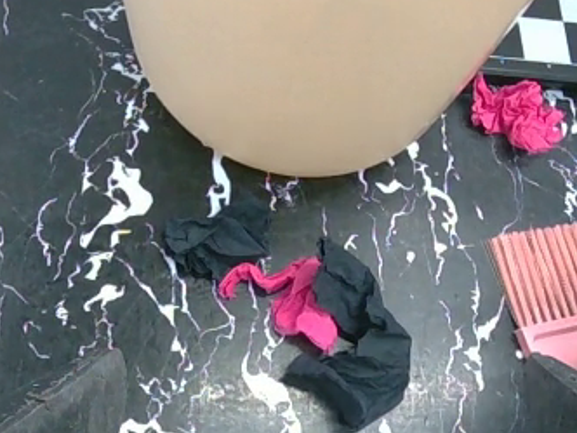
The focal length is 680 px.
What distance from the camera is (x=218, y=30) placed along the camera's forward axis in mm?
301

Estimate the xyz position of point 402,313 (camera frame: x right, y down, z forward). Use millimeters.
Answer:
(69, 59, 404)

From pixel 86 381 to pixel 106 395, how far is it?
0.51 inches

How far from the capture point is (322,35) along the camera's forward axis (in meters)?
0.28

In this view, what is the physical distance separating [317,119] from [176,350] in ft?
0.48

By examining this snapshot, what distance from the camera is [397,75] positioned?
311 mm

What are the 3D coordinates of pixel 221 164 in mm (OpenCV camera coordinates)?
(-40, -31, 424)

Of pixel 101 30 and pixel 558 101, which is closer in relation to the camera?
pixel 101 30

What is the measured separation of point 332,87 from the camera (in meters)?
0.32

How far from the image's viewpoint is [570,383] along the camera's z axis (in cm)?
11.7

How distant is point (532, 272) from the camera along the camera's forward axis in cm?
42.2

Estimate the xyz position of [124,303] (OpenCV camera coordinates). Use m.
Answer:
(-0.091, 0.049, 0.381)

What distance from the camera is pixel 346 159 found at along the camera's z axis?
15.57 inches

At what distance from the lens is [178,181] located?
0.41 metres

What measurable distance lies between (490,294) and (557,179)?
0.336ft

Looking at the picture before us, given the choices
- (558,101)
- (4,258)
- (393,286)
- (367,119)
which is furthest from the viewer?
(558,101)

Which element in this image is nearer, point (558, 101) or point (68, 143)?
point (68, 143)

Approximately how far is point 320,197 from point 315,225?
0.02 m

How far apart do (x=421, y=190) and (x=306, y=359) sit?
141 mm

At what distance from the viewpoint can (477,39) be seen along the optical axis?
0.30m

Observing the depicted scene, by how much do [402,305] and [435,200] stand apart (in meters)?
0.08

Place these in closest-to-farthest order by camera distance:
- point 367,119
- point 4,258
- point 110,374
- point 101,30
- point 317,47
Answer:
point 110,374
point 317,47
point 367,119
point 4,258
point 101,30

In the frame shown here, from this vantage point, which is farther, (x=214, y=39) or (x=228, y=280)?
(x=228, y=280)
